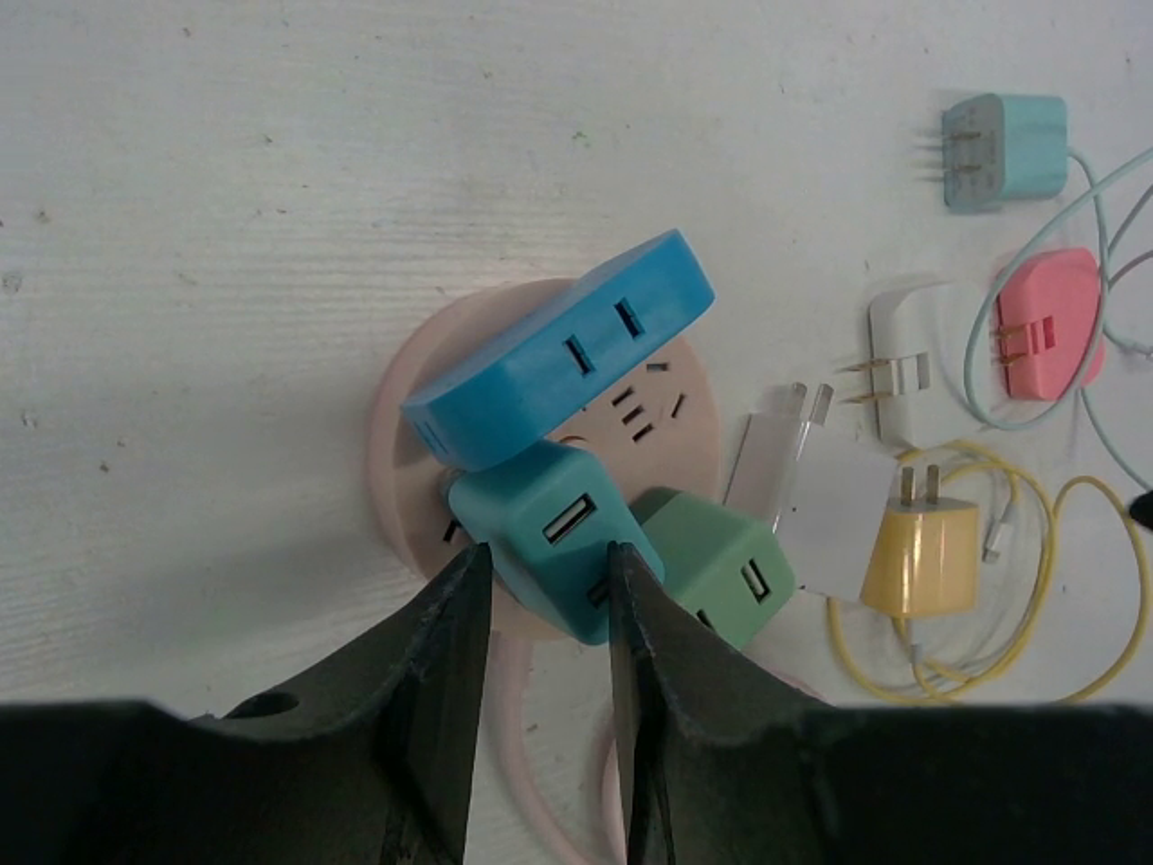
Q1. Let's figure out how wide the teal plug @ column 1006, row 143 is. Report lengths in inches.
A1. 1.9 inches wide.

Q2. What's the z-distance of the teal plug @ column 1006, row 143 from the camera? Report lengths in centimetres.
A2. It's 26.9 centimetres away.

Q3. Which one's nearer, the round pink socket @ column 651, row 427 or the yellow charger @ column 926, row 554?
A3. The round pink socket, by the look of it.

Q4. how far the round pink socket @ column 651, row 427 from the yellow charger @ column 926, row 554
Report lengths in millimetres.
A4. I get 137 millimetres.

